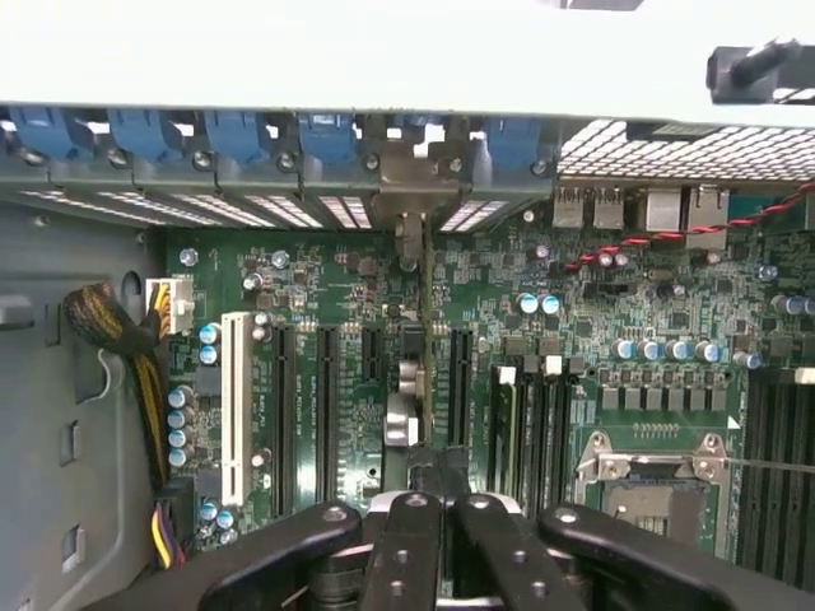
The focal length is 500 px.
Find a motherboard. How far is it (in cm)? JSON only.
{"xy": [590, 381], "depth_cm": 23.5}
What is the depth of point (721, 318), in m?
0.235
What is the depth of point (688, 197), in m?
0.204
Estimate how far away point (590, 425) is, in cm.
23.6
